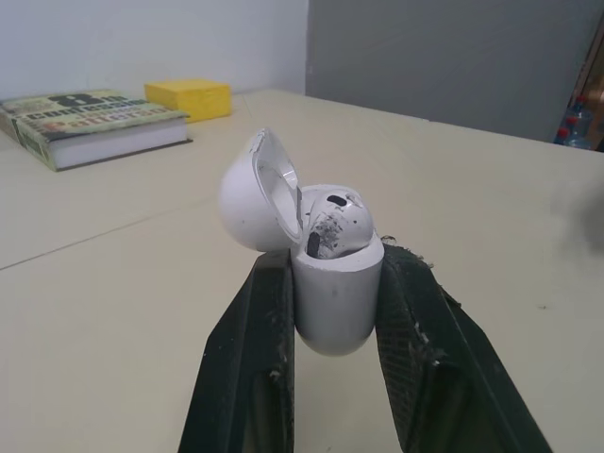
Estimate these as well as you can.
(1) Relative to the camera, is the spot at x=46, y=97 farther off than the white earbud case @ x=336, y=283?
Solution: Yes.
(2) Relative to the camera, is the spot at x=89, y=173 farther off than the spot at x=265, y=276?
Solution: Yes.
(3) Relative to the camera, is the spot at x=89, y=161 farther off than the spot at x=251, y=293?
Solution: Yes.
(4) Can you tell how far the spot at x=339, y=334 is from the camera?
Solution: I'd say 8.0 cm.
